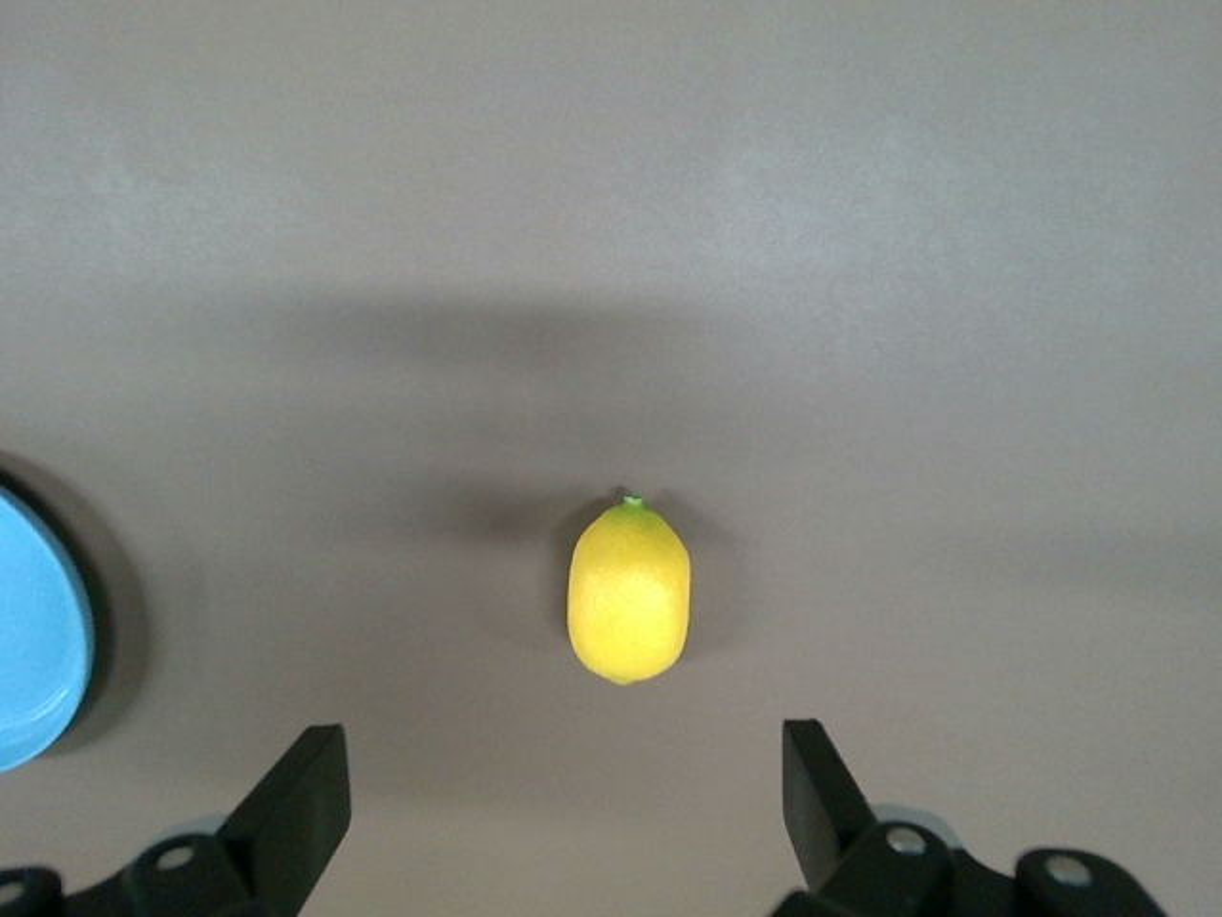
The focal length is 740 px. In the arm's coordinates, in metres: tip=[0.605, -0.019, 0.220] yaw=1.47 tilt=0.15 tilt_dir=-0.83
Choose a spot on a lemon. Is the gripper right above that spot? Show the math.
Lemon: pixel (631, 574)
Going straight down, the gripper lands at: (633, 480)
Offset right in the picture ≈ 0.002 m
Offset up in the picture ≈ -0.029 m
Picture right, in the arm's axes = (cos(yaw), sin(yaw)) = (cos(1.47), sin(1.47)) = (0.101, 0.995)
Picture up, in the arm's axes = (-sin(yaw), cos(yaw)) = (-0.995, 0.101)
Move = offset right · picture right + offset up · picture up = 0.002 · (0.101, 0.995) + (-0.029) · (-0.995, 0.101) = (0.029, -0.001) m
New position = tip + move = (0.605, -0.019) + (0.029, -0.001) = (0.634, -0.020) m
Distance to move = √(0.029² + (-0.001)²) = 0.029 m
Lined up (within 0.02 m)? 0.029 ≥ 0.02, so no
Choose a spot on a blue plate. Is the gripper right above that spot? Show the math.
Blue plate: pixel (44, 600)
Going straight down, the gripper lands at: (633, 480)
Offset right in the picture ≈ -0.333 m
Offset up in the picture ≈ -0.072 m
Picture right, in the arm's axes = (cos(yaw), sin(yaw)) = (cos(1.47), sin(1.47)) = (0.101, 0.995)
Picture up, in the arm's axes = (-sin(yaw), cos(yaw)) = (-0.995, 0.101)
Move = offset right · picture right + offset up · picture up = -0.333 · (0.101, 0.995) + (-0.072) · (-0.995, 0.101) = (0.038, -0.339) m
New position = tip + move = (0.605, -0.019) + (0.038, -0.339) = (0.643, -0.358) m
Distance to move = √(0.038² + (-0.339)²) = 0.341 m
Lined up (within 0.02 m)? 0.341 ≥ 0.02, so no
